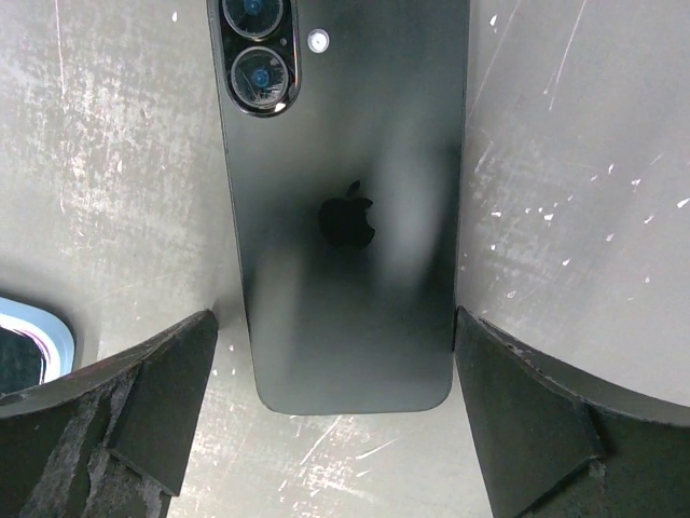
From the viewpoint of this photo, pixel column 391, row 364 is 15.1 centimeters away.
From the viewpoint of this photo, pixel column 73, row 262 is 14.5 centimeters away.
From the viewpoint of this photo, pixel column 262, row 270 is 14.0 centimeters away.
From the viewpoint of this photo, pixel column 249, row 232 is 13.5 centimeters away.
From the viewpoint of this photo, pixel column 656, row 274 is 14.5 centimeters away.
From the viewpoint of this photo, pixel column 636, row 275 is 14.6 centimeters away.
